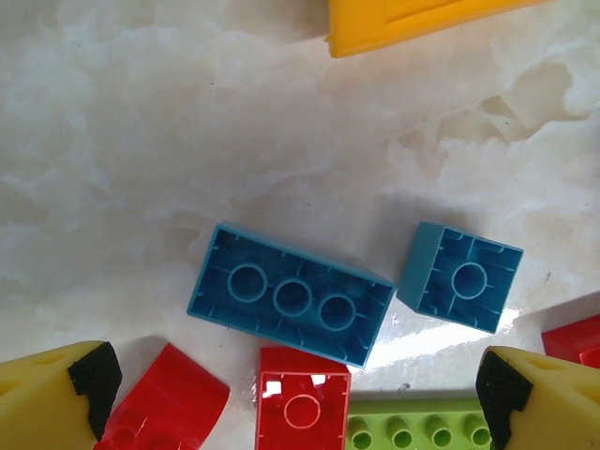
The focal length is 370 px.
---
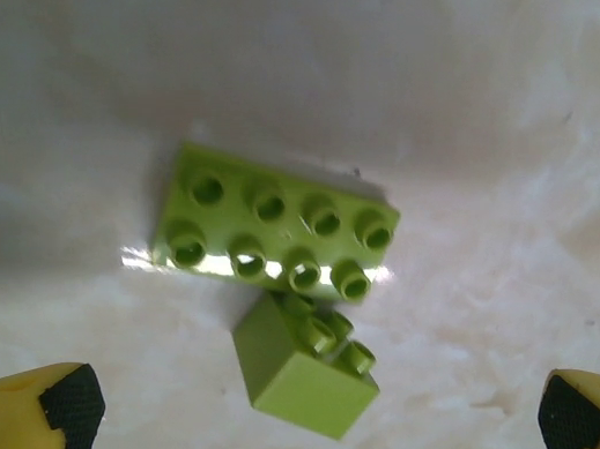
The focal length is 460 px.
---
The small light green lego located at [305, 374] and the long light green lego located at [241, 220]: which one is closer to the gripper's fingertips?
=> small light green lego
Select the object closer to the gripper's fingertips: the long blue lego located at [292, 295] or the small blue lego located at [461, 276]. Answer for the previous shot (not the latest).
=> long blue lego
